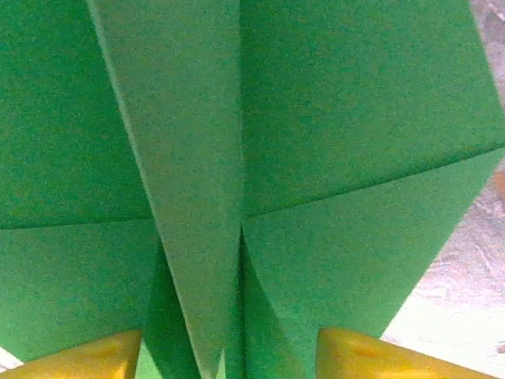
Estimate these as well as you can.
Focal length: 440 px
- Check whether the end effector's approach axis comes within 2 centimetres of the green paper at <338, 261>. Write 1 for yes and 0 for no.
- 0
